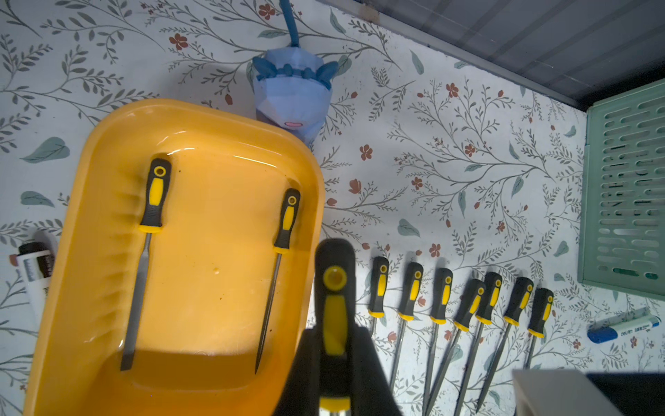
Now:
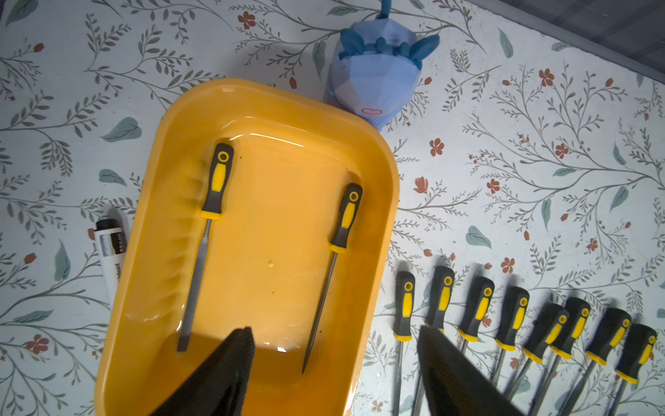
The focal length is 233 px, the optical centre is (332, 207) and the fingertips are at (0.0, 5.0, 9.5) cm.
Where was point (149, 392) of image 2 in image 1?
out of view
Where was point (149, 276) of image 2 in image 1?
[82, 296]
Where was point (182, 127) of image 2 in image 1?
[111, 145]
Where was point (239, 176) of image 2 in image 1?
[178, 189]
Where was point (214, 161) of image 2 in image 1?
[150, 176]
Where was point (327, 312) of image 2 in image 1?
[276, 311]
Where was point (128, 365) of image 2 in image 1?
[60, 393]
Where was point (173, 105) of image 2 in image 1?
[99, 124]
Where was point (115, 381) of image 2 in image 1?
[44, 410]
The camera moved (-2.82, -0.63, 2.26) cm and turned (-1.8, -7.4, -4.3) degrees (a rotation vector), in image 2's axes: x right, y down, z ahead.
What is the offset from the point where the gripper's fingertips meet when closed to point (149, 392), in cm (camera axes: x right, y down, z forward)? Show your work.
Match in image 1: out of view, so can't triangulate
Depth ≈ 17.7 cm
Right of the camera ≈ -14.0 cm
Down from the camera ≈ 13.2 cm
Offset = (right, down, depth) − fingertips = (-14.0, 13.2, 17.7) − (0.0, 5.0, 9.5) = (-14.0, 8.2, 8.2) cm
Between the fingers? no
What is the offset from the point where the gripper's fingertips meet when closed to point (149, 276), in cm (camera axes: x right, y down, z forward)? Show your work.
Match in image 1: (82, 296)
Lens distortion: small, but non-square pixels can throw off triangulation
Depth ≈ 16.2 cm
Right of the camera ≈ -12.7 cm
Down from the camera ≈ 4.5 cm
Offset = (right, down, depth) − fingertips = (-12.7, 4.5, 16.2) − (0.0, 5.0, 9.5) = (-12.7, -0.5, 6.7) cm
Between the fingers? no
